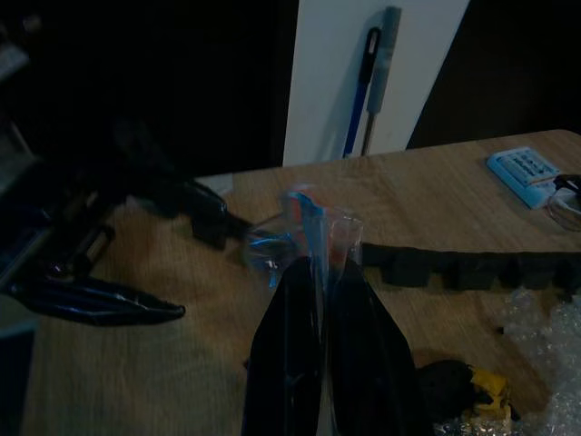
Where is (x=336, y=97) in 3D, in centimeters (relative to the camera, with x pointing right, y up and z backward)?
(10.2, 25.4, -81.1)

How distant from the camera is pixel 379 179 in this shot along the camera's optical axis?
1.372ft

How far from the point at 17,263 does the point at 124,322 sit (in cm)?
6.4

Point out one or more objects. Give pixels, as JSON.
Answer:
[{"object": "clear plastic wrapper", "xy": [300, 227]}]

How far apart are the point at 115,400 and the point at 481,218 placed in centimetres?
37.4

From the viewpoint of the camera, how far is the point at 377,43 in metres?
0.73

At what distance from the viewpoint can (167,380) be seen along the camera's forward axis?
0.25 meters

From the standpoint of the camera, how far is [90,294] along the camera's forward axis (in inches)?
7.61

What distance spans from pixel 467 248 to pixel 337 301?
32.9 centimetres

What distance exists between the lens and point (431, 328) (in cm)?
30.0

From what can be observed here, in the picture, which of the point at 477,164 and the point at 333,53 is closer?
the point at 477,164

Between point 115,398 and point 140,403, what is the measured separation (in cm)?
1.7

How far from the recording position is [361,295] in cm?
8.2

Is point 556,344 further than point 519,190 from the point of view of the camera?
No

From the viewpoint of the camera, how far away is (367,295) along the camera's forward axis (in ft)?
0.27

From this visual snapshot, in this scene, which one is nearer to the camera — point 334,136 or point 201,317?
point 201,317

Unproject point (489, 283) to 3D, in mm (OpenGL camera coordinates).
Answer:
(168, -59, -308)

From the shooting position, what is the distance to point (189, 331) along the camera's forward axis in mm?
270
